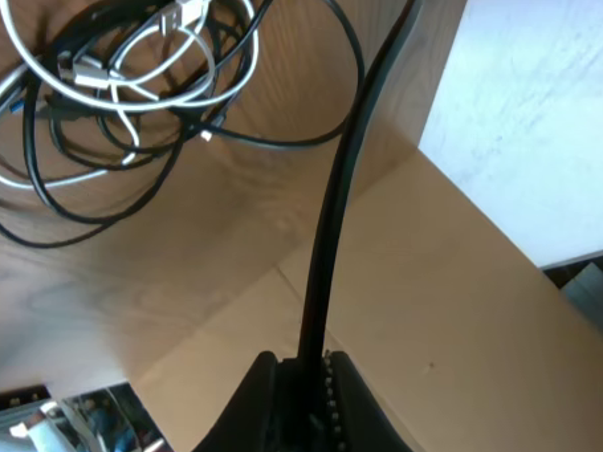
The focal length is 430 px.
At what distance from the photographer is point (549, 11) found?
0.423 metres

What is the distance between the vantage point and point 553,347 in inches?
32.95

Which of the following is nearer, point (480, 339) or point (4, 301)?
point (4, 301)

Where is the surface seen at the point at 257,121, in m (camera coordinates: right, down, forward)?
(-0.041, -0.099, 0.408)

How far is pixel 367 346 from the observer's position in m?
0.887

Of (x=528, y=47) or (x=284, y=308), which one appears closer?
(x=528, y=47)

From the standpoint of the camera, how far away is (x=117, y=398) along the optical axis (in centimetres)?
286.1

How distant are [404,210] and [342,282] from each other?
0.686 feet

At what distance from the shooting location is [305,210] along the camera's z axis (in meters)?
0.762

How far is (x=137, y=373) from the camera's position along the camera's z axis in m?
0.903

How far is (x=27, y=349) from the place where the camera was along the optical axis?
468 millimetres

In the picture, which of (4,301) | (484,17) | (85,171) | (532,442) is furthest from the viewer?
(532,442)

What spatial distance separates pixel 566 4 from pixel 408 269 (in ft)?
1.937

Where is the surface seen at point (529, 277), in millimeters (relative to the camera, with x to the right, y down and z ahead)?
(465, 105, 874)

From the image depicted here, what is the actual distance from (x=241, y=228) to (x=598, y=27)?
0.464 meters

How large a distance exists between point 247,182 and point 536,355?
27.22 inches

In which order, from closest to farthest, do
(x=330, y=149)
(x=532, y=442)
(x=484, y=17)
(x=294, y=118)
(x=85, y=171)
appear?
(x=85, y=171)
(x=294, y=118)
(x=484, y=17)
(x=330, y=149)
(x=532, y=442)

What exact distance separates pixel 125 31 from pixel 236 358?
2.589 feet

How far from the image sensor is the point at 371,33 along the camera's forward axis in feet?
1.372

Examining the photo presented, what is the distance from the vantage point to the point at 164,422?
914 mm

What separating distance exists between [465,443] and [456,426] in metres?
0.034

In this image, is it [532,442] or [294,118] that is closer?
[294,118]

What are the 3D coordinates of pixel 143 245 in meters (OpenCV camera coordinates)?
(-0.167, 0.021, 0.456)
